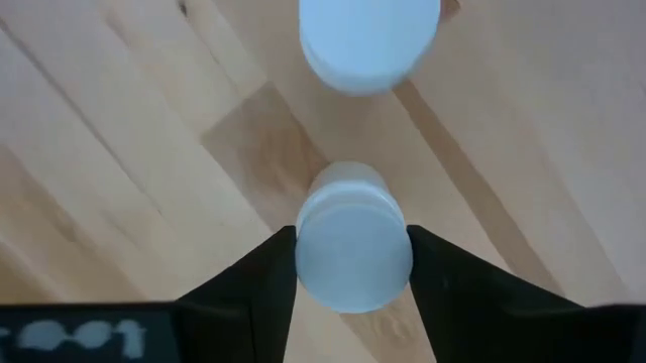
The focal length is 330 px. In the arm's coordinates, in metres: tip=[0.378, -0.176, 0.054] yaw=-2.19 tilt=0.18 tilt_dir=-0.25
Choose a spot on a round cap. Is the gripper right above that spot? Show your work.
Round cap: pixel (352, 251)
Going straight down, the gripper lands at: (355, 242)
Gap right in the picture ≈ -0.002 m
Gap up in the picture ≈ 0.002 m
Picture right, in the arm's axes = (cos(yaw), sin(yaw)) = (cos(-2.19), sin(-2.19)) = (-0.580, -0.814)
Picture up, in the arm's axes = (-sin(yaw), cos(yaw)) = (0.814, -0.580)
Move = gap right × picture right + gap up × picture up = -0.002 × (-0.580, -0.814) + 0.002 × (0.814, -0.580) = (0.003, 0.000) m
Goal = tip + move = (0.378, -0.176) + (0.003, 0.000) = (0.381, -0.176) m
Distance to move = √(0.003² + 0.000²) = 0.003 m
Lined up (within 0.02 m)? 0.003 < 0.02, so yes
